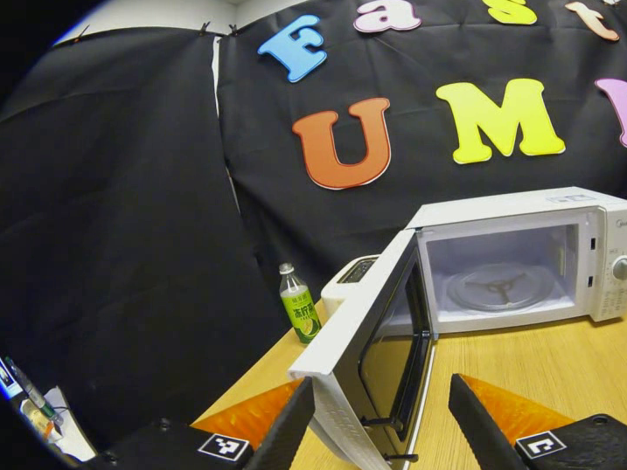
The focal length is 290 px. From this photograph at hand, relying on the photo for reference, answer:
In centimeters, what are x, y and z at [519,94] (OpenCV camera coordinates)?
(52.6, -47.6, 53.1)

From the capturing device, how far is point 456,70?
0.59 metres

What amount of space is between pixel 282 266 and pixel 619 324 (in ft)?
2.08

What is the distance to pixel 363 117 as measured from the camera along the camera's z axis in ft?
2.38

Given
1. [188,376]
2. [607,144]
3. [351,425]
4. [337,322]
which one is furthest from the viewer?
[188,376]

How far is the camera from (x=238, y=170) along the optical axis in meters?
0.88

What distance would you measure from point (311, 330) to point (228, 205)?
1.724ft

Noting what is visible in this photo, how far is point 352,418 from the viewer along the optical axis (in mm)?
136

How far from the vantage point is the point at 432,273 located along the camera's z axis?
41.7cm

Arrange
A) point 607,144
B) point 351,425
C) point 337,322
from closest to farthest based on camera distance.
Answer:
point 351,425 < point 337,322 < point 607,144

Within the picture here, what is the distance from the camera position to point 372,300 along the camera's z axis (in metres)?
0.21

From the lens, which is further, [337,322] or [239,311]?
[239,311]

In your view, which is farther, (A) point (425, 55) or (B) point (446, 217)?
(A) point (425, 55)

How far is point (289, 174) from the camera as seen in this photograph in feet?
2.71

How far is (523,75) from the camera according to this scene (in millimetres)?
508

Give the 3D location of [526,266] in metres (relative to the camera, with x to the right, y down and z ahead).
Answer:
(0.439, 0.067, 0.454)

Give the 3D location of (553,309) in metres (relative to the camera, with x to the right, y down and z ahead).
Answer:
(0.382, 0.135, 0.312)

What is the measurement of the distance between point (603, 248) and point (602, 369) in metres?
0.21

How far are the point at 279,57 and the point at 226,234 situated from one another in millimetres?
698

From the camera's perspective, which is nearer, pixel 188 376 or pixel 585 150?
pixel 585 150

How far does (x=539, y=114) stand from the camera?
51.6 centimetres

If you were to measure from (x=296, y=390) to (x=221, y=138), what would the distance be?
94.9 cm

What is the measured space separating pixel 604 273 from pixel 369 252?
1.949ft
